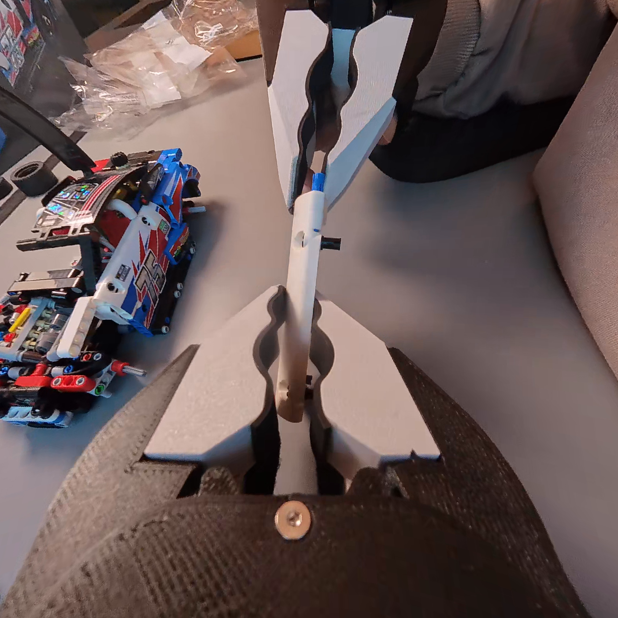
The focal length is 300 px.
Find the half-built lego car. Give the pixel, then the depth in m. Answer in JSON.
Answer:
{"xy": [111, 282], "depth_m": 0.182}

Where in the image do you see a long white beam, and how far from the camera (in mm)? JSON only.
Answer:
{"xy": [305, 263], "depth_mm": 123}

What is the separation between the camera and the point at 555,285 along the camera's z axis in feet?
0.63

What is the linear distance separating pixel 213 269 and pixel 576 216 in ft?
0.80

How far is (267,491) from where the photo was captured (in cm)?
14.3

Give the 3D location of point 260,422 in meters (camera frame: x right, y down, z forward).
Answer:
(-0.012, 0.028, 0.070)

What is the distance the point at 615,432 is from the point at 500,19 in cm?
25.9

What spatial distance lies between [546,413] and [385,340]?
84mm

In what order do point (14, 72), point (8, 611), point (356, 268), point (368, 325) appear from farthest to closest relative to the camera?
point (14, 72) → point (356, 268) → point (368, 325) → point (8, 611)

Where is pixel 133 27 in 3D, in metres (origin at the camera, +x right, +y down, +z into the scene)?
(-0.413, -0.656, 0.694)

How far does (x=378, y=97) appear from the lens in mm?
147

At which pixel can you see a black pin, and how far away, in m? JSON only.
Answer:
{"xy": [331, 243], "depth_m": 0.129}

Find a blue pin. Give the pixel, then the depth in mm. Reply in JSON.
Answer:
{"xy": [318, 181], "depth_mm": 144}

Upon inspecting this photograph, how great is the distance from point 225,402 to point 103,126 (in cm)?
52.1

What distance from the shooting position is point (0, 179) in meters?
0.37

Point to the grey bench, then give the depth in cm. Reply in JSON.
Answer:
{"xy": [419, 309], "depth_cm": 19.5}

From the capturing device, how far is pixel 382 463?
63 millimetres

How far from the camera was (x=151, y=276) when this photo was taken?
0.688ft

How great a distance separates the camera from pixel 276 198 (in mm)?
286

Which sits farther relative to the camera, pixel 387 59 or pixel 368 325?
pixel 368 325

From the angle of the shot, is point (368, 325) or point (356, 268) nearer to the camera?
point (368, 325)

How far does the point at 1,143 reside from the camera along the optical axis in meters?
0.41
